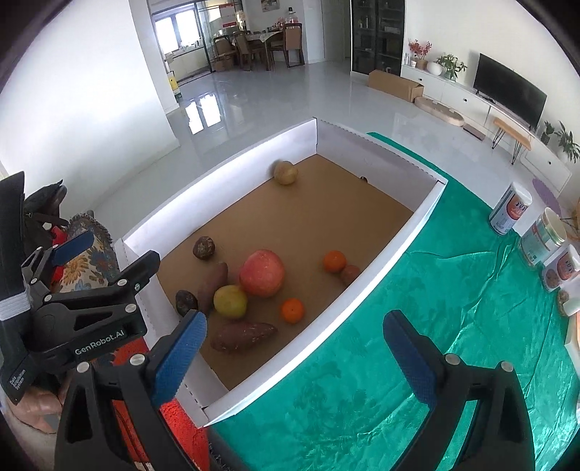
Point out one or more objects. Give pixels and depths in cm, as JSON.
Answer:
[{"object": "white-walled cardboard box", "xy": [394, 249], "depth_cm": 22.3}, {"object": "big red apple", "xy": [261, 273], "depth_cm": 27.0}, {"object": "green cloth", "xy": [452, 326], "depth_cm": 25.4}, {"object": "yellow fruit", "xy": [230, 300], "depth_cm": 27.0}, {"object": "brownish pear", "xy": [286, 173], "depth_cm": 40.5}]

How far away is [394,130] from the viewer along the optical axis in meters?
1.521

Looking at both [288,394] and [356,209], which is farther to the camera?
[356,209]

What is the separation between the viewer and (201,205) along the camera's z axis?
0.360m

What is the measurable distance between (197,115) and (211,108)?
0.631ft

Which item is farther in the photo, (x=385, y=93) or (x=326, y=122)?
(x=385, y=93)

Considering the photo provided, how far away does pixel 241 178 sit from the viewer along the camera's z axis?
1.272 feet

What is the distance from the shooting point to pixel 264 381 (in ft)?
0.541

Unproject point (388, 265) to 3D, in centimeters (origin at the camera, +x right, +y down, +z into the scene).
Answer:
(10.8, 1.8, 23.7)

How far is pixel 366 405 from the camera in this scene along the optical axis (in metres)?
0.218

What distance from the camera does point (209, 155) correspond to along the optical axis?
152.1 centimetres

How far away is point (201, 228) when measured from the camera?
38.9 cm

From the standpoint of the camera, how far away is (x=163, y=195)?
131.8cm

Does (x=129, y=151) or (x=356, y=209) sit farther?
(x=129, y=151)

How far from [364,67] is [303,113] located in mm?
1598

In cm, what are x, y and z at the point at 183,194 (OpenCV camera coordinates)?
(-17.6, -8.7, 32.1)

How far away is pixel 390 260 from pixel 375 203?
189mm

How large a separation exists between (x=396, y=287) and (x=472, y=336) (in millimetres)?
156
